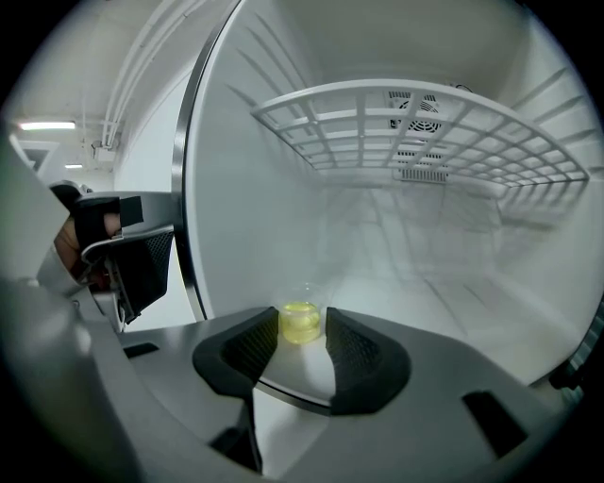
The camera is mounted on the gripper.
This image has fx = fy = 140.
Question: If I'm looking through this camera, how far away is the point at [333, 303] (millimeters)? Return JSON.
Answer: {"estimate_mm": 142}

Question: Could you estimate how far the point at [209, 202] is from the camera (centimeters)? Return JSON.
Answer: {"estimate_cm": 6.4}

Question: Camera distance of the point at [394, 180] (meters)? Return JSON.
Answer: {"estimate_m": 0.192}

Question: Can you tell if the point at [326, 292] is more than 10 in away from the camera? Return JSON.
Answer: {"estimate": false}

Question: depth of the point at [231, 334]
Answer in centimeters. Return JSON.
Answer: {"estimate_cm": 6.3}

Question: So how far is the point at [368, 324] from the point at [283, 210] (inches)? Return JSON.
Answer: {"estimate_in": 4.4}

